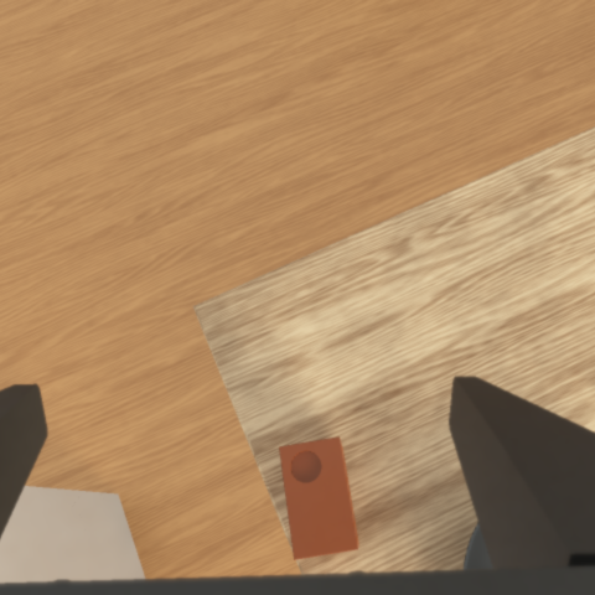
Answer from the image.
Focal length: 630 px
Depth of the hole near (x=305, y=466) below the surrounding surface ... 4 mm
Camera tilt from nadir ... 20 deg
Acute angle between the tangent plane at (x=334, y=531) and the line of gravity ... 90 deg
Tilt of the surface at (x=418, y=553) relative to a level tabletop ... 0 deg
